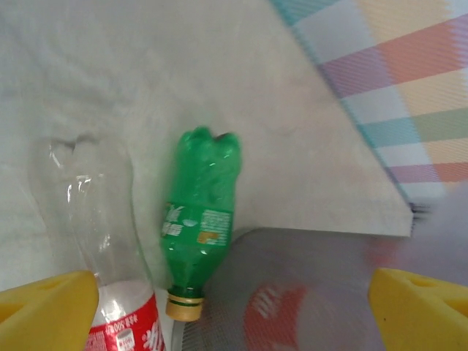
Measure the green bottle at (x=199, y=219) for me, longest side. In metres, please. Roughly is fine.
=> 0.16 m
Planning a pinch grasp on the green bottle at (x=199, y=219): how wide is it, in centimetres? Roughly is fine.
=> 6 cm
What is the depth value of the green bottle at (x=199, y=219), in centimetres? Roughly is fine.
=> 23 cm
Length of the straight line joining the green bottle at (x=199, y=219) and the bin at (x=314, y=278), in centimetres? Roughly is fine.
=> 10 cm
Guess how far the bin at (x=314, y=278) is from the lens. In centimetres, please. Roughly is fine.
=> 21 cm
